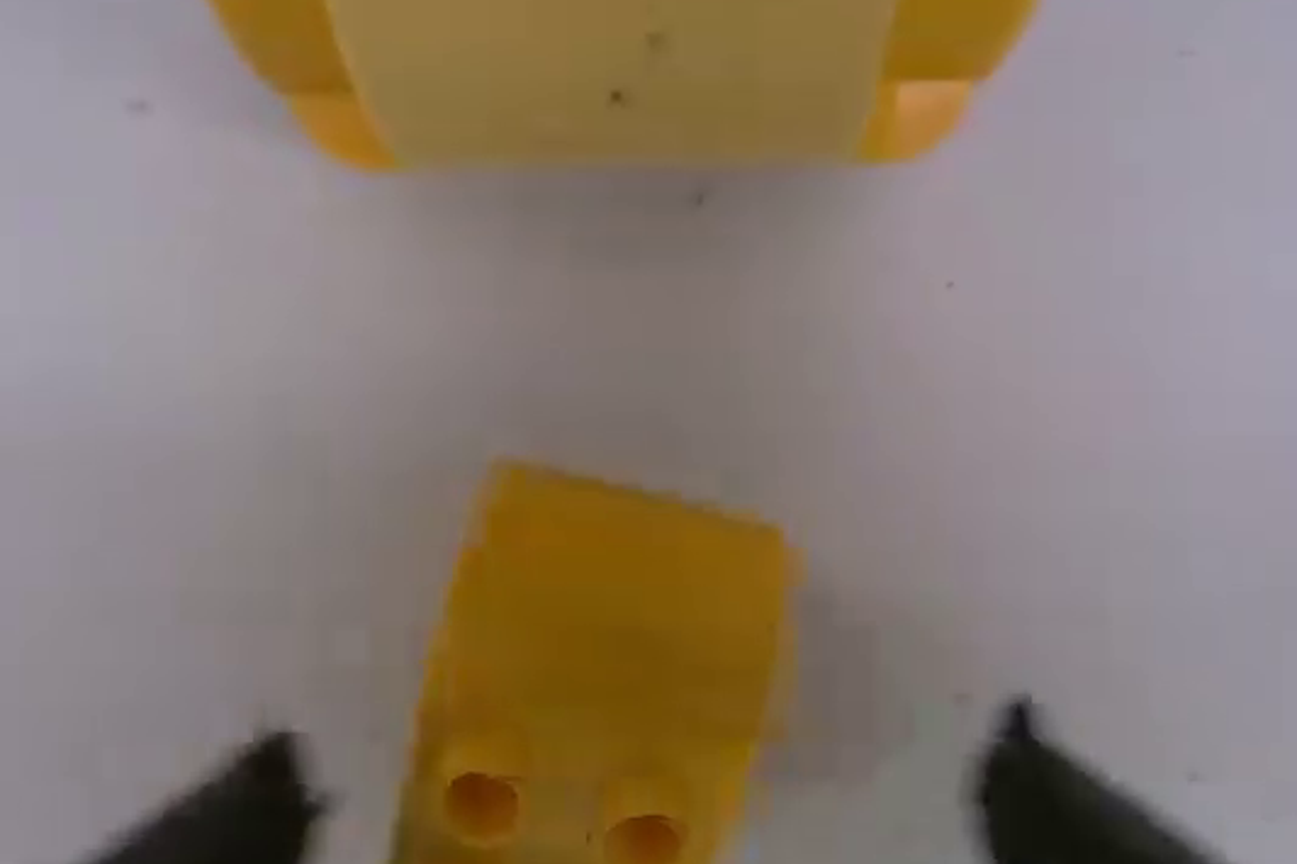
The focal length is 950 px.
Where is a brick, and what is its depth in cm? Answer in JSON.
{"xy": [604, 675], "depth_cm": 8.7}
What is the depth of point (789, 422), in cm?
10.0
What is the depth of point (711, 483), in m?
0.103
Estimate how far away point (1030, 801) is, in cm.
8.0
